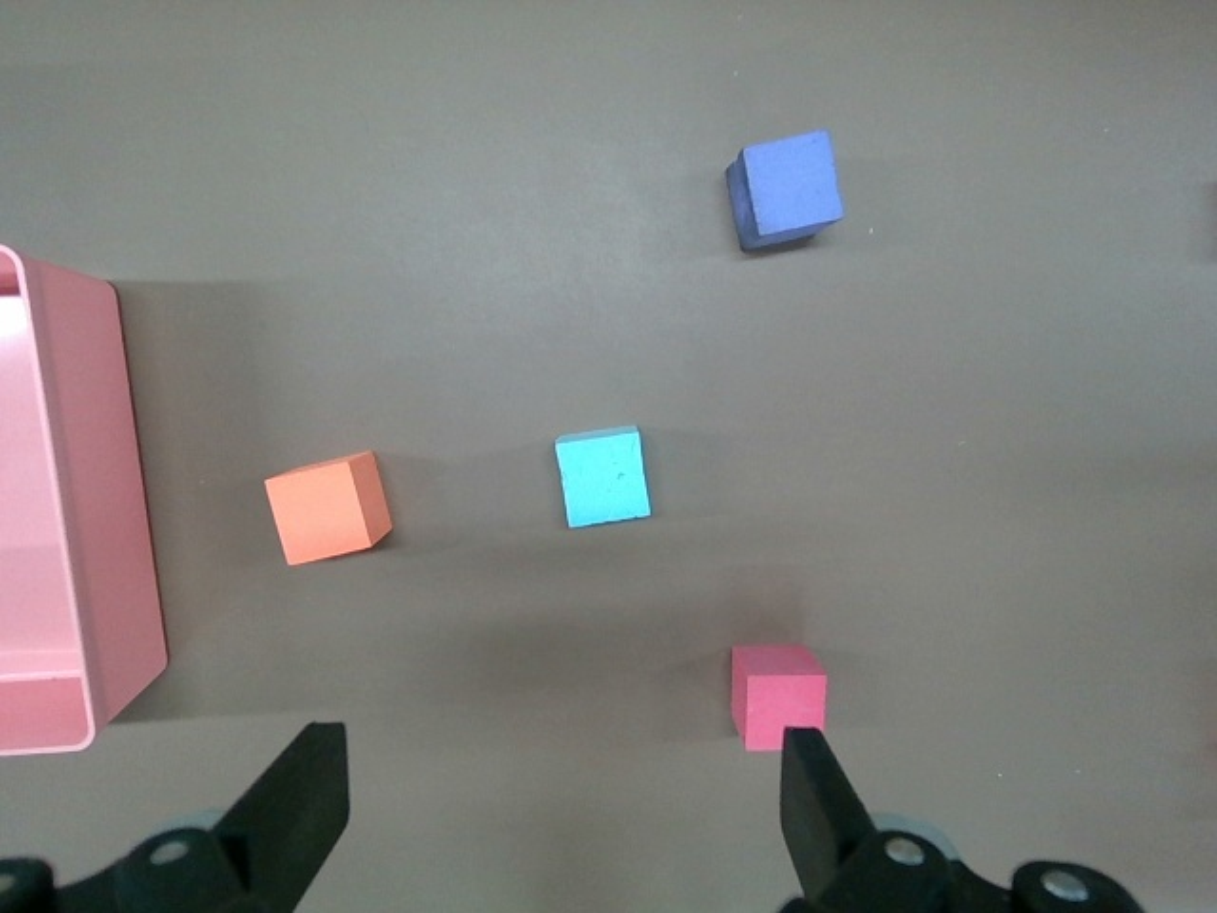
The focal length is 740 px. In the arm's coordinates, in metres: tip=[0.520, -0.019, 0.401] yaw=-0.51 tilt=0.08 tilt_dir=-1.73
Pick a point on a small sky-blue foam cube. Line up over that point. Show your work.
Small sky-blue foam cube: at (601, 470)
Going straight down, the gripper lands at: (586, 476)
Gap right in the picture ≈ 0.011 m
Gap up in the picture ≈ 0.004 m
Picture right, in the arm's axes = (cos(yaw), sin(yaw)) = (cos(-0.51), sin(-0.51)) = (0.873, -0.488)
Picture up, in the arm's axes = (-sin(yaw), cos(yaw)) = (0.488, 0.873)
Move = gap right · picture right + gap up · picture up = 0.011 · (0.873, -0.488) + 0.004 · (0.488, 0.873) = (0.012, -0.002) m
New position = tip + move = (0.520, -0.019) + (0.012, -0.002) = (0.532, -0.021) m
Distance to move = √(0.012² + (-0.002)²) = 0.012 m
Lined up before the move (within 0.02 m)? 0.012 < 0.02, so yes
